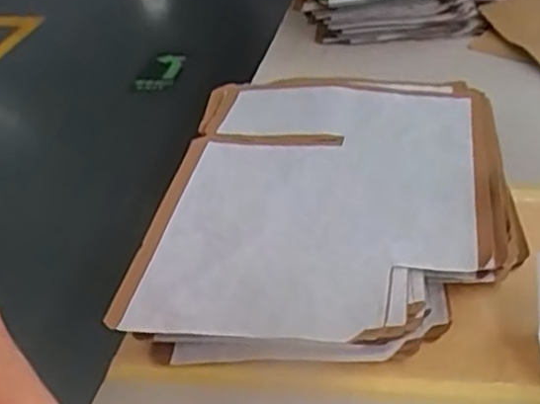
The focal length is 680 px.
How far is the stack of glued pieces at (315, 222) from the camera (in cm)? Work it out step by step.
Endpoints: (130, 264), (528, 256)
True span: about 25.5 cm
Span in pixels = sqrt((528 - 130)^2 + (264 - 256)^2) = 398 px
Depth = focal length * true span / span in pixels = 680 * 25.5 / 398 = 43.6 cm
